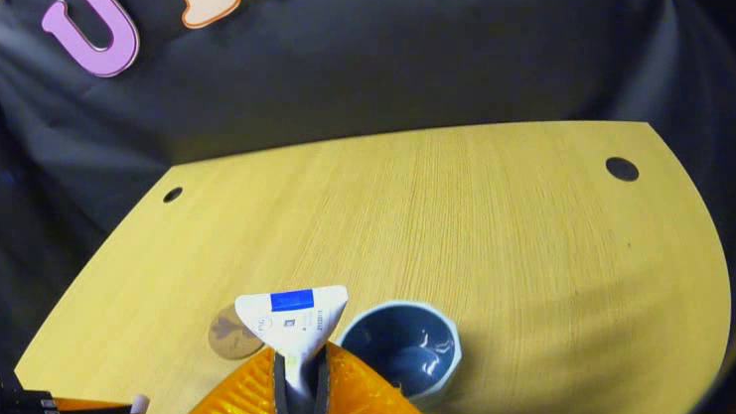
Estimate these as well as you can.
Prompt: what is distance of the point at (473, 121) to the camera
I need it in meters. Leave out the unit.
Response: 0.535

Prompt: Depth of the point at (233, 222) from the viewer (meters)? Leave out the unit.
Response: 0.492

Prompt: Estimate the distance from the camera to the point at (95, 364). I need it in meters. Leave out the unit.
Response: 0.288

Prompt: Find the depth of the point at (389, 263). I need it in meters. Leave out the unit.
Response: 0.352

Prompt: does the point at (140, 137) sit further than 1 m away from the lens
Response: No

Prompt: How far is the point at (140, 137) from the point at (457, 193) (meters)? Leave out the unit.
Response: 0.761

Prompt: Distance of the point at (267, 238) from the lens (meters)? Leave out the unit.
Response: 0.437

